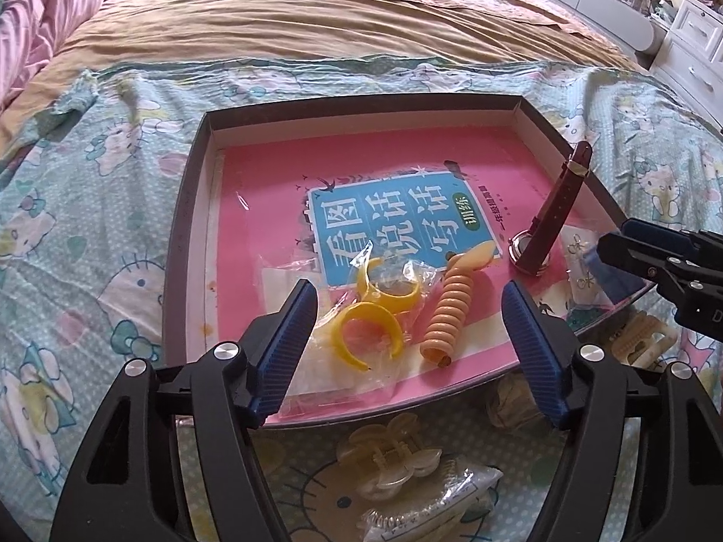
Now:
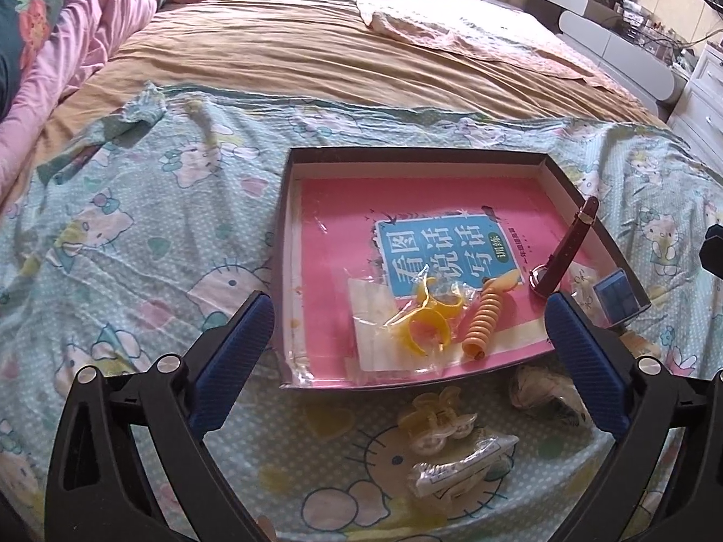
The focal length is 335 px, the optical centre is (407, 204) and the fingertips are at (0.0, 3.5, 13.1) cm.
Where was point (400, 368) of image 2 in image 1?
[335, 387]
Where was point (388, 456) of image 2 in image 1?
[332, 498]
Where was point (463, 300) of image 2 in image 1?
[419, 286]
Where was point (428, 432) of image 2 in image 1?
[376, 475]
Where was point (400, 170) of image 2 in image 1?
[341, 125]
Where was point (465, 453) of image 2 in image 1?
[430, 498]
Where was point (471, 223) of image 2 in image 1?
[431, 183]
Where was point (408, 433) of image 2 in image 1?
[356, 469]
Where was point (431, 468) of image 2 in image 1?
[382, 521]
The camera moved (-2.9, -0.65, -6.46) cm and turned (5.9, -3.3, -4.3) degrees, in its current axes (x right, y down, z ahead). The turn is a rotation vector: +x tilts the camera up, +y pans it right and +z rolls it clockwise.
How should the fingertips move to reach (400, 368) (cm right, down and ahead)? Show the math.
Same point in image 1: (335, 387)
Lens distortion: too large to triangulate
Depth ≈ 19.6 cm
Right of the camera ≈ -0.5 cm
Down from the camera ≈ 10.5 cm
Offset = (right, down, depth) − fingertips = (-0.5, 10.5, 19.6) − (0.0, 3.5, 13.1) = (-0.5, 7.0, 6.5) cm
If I closed now, would that point be between the fingertips? no
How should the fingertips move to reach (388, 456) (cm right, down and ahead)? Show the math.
Same point in image 1: (332, 498)
Lens distortion: too large to triangulate
Depth ≈ 16.2 cm
Right of the camera ≈ -1.1 cm
Down from the camera ≈ 15.4 cm
Offset = (right, down, depth) − fingertips = (-1.1, 15.4, 16.2) − (0.0, 3.5, 13.1) = (-1.1, 11.9, 3.1) cm
If I closed now, would that point be between the fingertips? no
